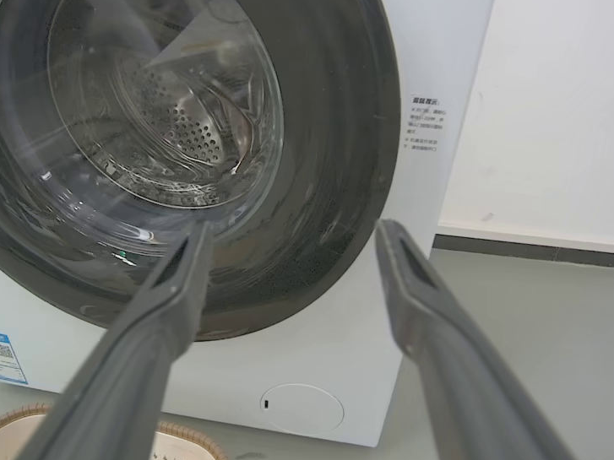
How far back is the surface at <155, 192> relative to the surface at <355, 49>, as seen by the camera? I need it in inches. Leave out the unit.

7.0

What distance is the surface at <308, 26> from the camera at? I need it in inches. Leave out the unit.

12.1

Which has the larger distance to the camera, the surface at <149, 27> or the surface at <403, 8>?

surface at <149, 27>

Estimate depth: the surface at <427, 64>. I need it in inches. Leave out the unit.

13.3

How far is the surface at <578, 260> from me, looking through this camera? I need it in inches. Leave out the unit.

42.2

In the actual world, the surface at <578, 260> is how far from the surface at <355, 49>? I need it in inches. Leave out the unit.

40.3

